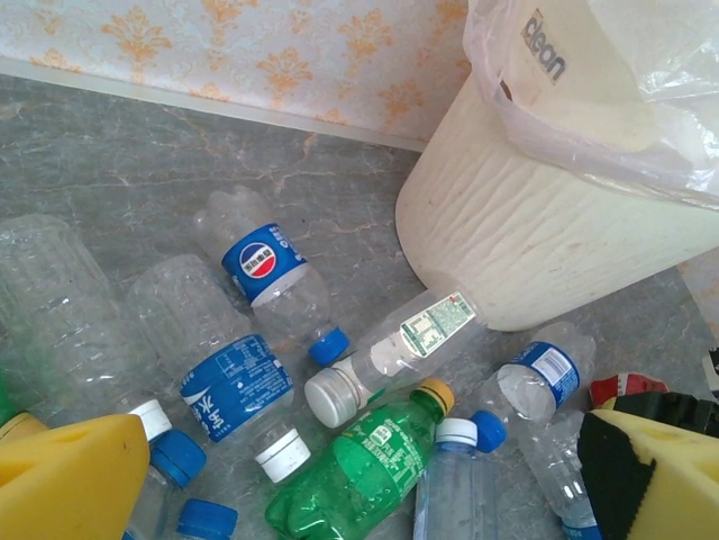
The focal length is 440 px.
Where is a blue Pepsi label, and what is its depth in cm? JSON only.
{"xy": [540, 357], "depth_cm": 39.6}
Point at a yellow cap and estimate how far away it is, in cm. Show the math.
Location: (433, 387)
Edges: (424, 380), (453, 406)
Size in the image = sqrt((453 - 424)^2 + (406 - 380)^2) = 39 px
Real size ≈ 3.0 cm
Distance from the camera = focal length * real size / size in the image = 440 * 3.0 / 39 = 33.8 cm
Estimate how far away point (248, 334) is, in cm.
30.1
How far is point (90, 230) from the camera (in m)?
0.35
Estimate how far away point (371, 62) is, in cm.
47.8
